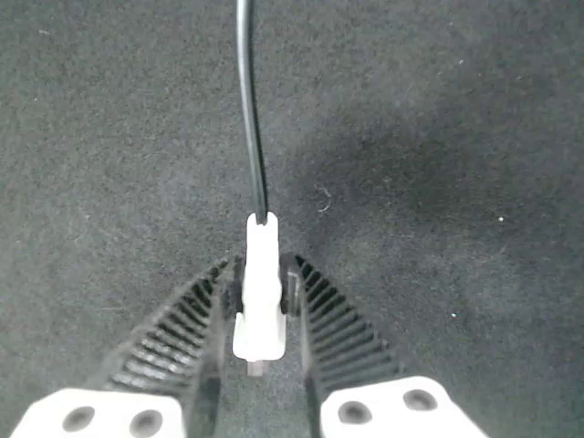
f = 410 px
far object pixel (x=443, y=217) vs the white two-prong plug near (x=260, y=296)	Pixel (x=443, y=217)
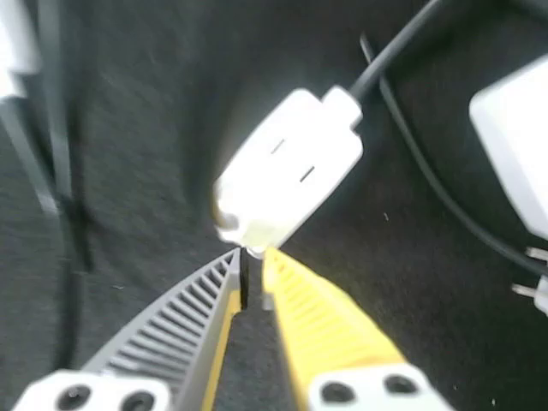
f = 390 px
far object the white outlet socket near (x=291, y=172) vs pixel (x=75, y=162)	Pixel (x=75, y=162)
